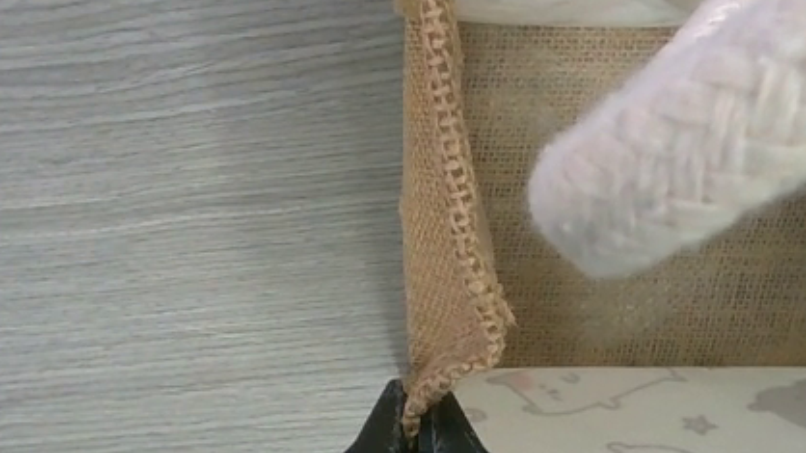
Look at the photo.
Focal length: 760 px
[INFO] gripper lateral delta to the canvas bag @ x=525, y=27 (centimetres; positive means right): 3.3
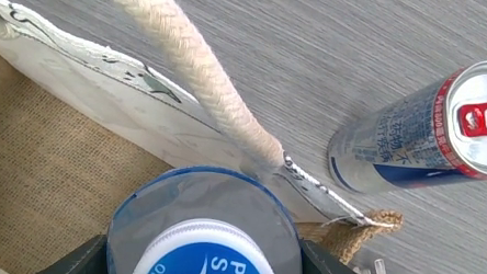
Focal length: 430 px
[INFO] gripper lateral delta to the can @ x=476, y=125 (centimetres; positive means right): 11.7
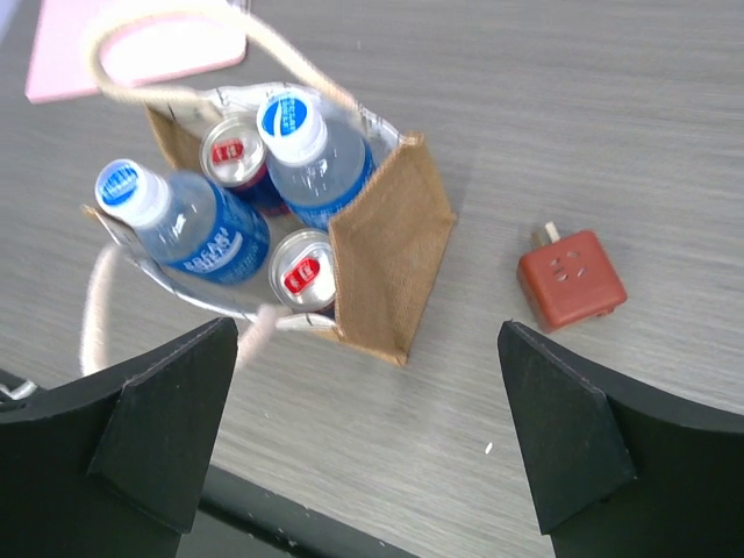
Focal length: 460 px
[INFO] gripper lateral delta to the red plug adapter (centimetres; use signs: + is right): 13.8
